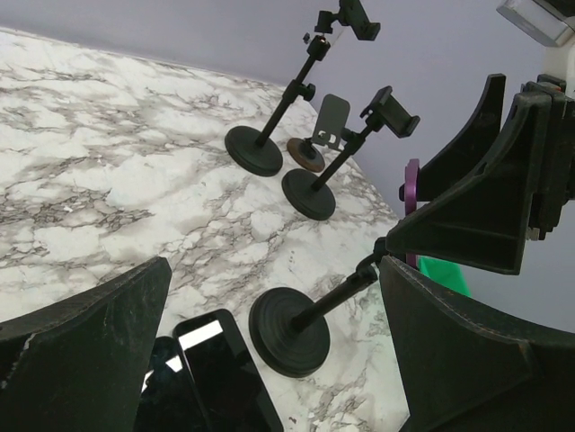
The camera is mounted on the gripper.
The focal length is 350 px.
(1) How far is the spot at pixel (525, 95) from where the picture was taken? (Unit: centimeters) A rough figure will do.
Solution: 18
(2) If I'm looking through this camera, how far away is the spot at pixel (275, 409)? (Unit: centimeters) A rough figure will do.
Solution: 37
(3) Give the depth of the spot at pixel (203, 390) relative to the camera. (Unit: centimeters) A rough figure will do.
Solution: 33
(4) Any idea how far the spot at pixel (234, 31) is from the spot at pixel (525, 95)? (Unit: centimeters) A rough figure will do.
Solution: 66
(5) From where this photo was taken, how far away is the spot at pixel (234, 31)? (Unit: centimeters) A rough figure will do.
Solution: 70
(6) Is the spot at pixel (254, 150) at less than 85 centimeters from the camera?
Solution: Yes.
